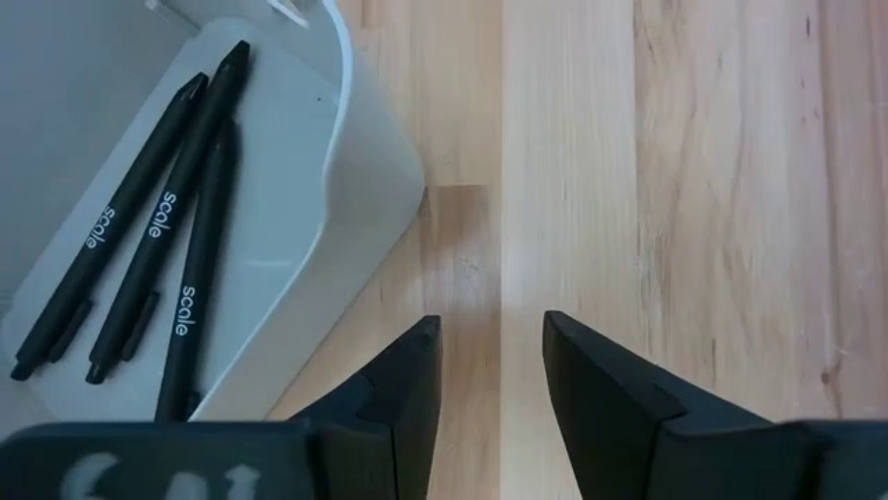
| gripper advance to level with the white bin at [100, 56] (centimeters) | 7.0 |
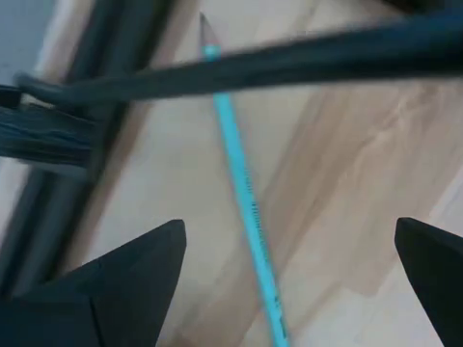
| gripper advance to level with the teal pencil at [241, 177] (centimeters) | 3.2 |
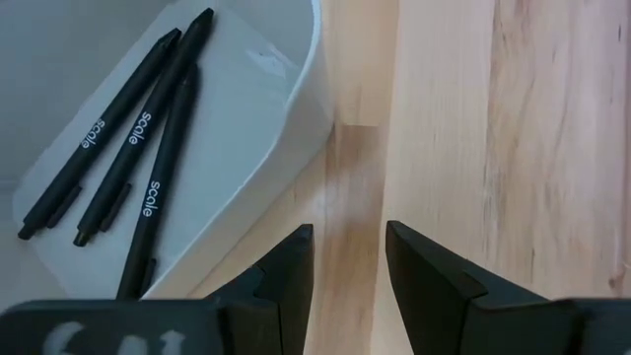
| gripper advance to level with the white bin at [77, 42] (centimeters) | 7.0 |
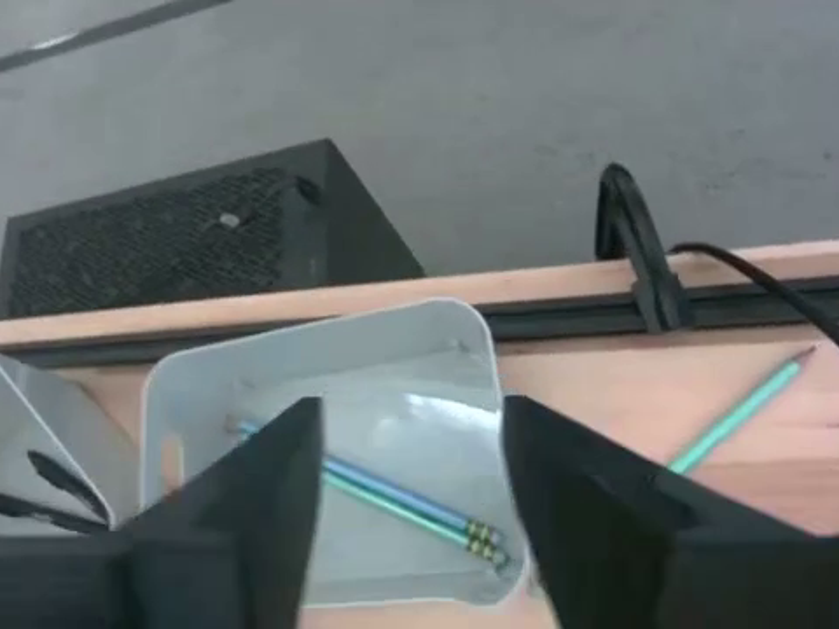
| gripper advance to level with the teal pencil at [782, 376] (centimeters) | 15.6 |
